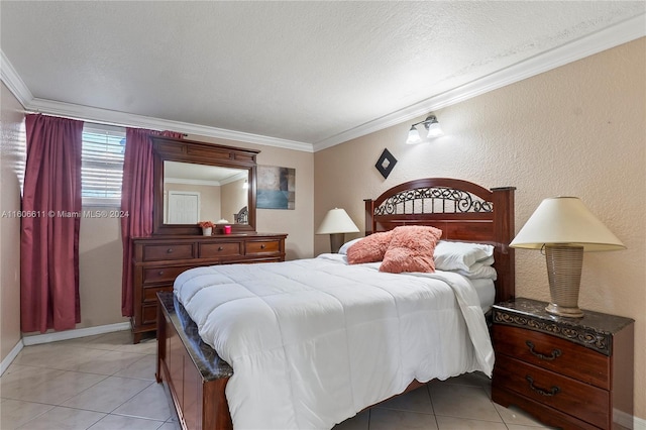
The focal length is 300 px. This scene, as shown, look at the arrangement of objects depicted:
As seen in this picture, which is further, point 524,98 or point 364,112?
point 364,112

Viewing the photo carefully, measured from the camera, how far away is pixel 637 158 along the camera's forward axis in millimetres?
1790

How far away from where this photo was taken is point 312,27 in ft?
6.17

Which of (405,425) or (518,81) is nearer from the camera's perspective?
(405,425)

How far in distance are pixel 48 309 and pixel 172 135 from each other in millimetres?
2171

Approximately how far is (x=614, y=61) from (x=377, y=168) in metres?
2.14

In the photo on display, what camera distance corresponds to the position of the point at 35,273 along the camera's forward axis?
9.57 ft

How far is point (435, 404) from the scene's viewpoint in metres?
2.01

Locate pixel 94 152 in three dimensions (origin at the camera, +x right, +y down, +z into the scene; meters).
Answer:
(-2.46, -0.67, 3.27)

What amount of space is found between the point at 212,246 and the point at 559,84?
3419 millimetres

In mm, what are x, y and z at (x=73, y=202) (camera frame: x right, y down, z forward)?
(-2550, -129, 3105)

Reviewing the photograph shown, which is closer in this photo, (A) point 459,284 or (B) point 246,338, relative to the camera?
(B) point 246,338

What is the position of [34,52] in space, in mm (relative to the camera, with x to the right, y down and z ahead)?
(-2050, -1152, 2164)

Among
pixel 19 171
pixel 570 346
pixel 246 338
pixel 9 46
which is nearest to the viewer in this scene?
pixel 246 338

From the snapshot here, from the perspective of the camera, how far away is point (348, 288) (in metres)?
1.81

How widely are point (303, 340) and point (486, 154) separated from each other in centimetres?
218

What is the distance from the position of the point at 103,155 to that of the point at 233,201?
4.86 ft

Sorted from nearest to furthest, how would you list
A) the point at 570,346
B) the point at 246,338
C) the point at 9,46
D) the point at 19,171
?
the point at 246,338, the point at 570,346, the point at 9,46, the point at 19,171

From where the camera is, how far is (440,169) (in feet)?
9.61

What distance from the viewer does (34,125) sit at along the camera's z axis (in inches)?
115

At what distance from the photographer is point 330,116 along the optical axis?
351 cm

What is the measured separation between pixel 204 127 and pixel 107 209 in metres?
1.46

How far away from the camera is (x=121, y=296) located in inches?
132
